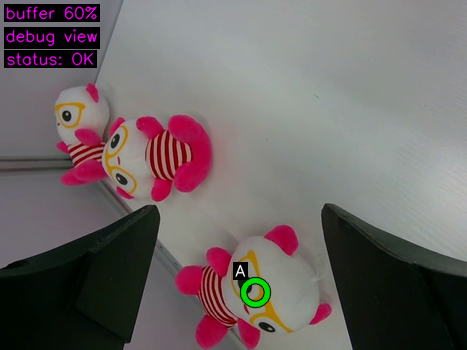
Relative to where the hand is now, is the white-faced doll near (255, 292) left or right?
Right
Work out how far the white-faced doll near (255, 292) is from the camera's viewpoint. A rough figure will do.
32 cm
